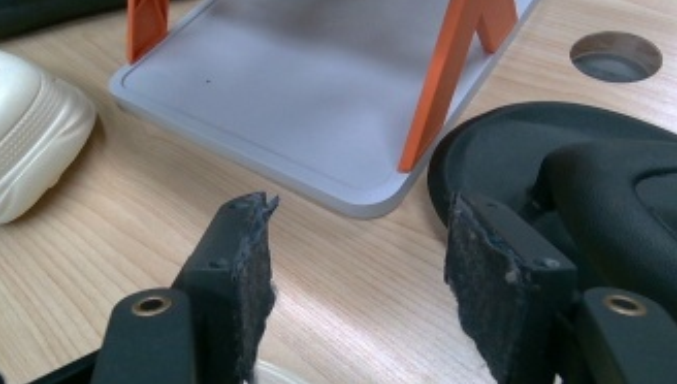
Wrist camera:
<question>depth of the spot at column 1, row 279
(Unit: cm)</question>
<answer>24.9</answer>
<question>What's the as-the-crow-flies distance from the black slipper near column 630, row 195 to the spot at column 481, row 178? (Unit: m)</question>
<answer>0.068</answer>
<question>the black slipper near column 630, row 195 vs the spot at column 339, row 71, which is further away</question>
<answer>spot at column 339, row 71</answer>
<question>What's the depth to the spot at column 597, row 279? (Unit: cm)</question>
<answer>17.8</answer>
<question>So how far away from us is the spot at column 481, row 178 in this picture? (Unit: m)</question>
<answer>0.216</answer>
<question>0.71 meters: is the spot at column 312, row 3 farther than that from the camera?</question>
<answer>No</answer>
